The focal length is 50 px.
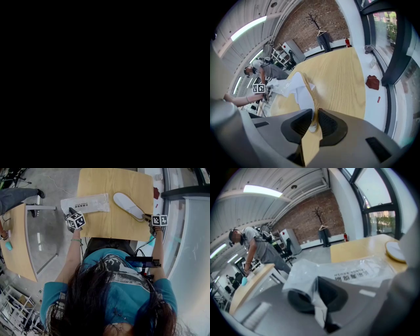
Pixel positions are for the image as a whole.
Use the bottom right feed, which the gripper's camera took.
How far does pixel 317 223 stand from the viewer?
2.215 meters

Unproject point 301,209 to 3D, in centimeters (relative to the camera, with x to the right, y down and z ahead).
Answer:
(-72.2, -212.7, 201.5)

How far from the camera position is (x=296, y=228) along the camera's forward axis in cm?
259.7

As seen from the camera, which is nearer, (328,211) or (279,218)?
(328,211)

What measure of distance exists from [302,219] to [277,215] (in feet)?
5.149

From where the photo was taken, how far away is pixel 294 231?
271.4 cm

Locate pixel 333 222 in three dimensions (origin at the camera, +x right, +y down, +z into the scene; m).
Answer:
(0.792, -1.346, 2.003)

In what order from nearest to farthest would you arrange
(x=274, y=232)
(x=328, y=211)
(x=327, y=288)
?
1. (x=327, y=288)
2. (x=328, y=211)
3. (x=274, y=232)

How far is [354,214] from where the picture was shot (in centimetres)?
82.9

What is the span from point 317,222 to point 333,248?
7.480 feet

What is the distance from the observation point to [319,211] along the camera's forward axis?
1.905 meters

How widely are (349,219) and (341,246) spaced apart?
147.9 cm

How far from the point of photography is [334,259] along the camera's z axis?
0.870 ft

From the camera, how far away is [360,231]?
97.7cm

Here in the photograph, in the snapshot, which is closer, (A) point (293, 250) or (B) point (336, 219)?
(B) point (336, 219)

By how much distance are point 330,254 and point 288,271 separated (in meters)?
1.372

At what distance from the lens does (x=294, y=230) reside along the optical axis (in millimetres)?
2676
